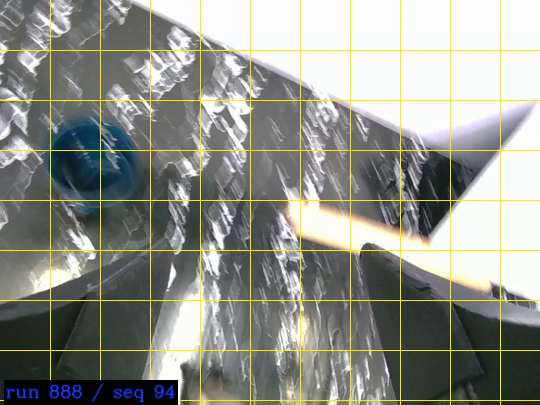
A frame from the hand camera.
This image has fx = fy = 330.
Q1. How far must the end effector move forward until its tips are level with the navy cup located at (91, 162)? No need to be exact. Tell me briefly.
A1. Close to 207 mm.

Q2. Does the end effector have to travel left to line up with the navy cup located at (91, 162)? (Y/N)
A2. Y

